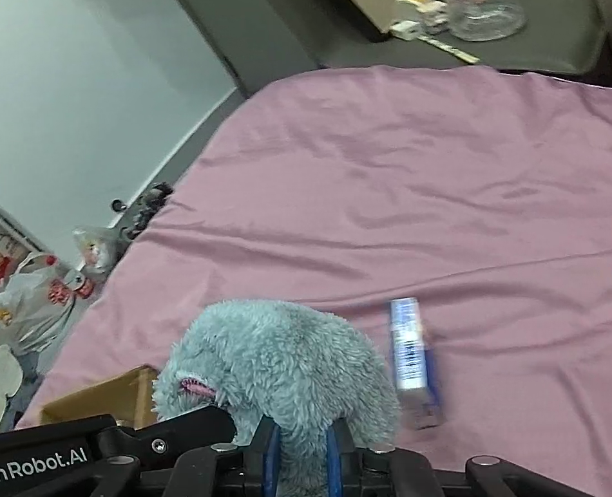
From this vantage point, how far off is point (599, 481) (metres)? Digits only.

0.224

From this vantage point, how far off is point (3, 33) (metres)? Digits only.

1.136

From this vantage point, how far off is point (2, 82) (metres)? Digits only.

1.177

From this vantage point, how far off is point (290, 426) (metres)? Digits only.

0.128

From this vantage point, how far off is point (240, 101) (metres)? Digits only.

1.819

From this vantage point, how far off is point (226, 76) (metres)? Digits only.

1.763

